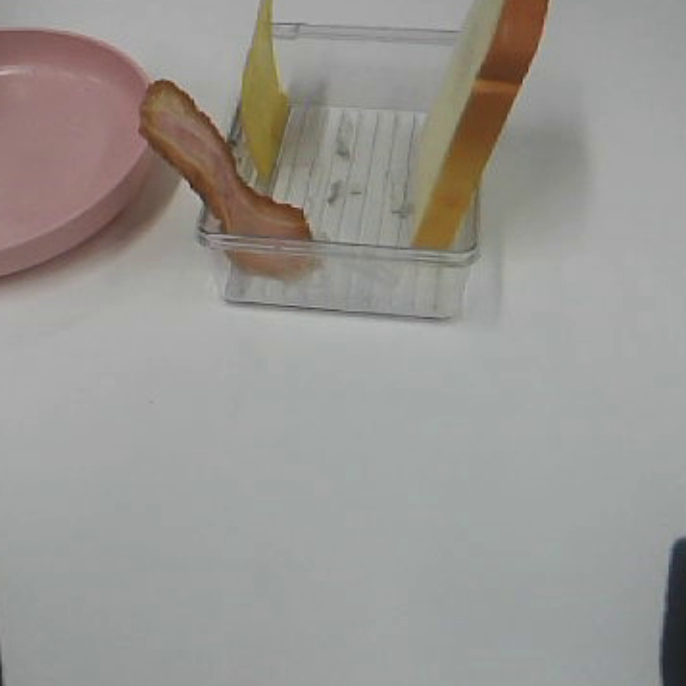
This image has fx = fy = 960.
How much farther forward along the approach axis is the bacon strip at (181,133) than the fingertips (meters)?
0.348 m.

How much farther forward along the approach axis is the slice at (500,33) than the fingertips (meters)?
0.324 m.

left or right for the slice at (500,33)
Right.

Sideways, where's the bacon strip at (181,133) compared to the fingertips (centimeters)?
Left 5.4 cm.

